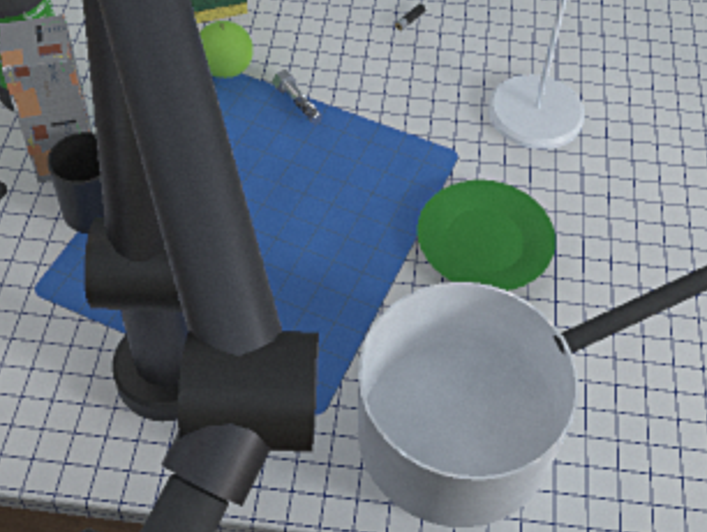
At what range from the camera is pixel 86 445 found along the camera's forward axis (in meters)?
1.04

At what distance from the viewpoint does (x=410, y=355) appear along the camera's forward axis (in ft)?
3.62

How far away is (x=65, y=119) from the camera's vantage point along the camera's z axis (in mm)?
1148

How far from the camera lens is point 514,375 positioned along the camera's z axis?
1.09 m

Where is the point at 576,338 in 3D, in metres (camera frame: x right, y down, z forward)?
(0.208, 0.068, 0.988)

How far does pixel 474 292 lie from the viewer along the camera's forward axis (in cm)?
102.9

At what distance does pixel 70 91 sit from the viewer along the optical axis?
43.96 inches

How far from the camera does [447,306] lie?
1048 mm

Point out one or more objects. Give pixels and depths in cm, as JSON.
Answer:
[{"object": "box", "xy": [42, 84], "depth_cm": 109.9}]

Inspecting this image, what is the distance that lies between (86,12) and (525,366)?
0.56 metres

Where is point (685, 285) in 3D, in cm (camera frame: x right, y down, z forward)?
(31.4, 1.9, 99.8)

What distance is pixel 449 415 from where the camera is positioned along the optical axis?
106.4 centimetres

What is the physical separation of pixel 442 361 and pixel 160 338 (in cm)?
29.8
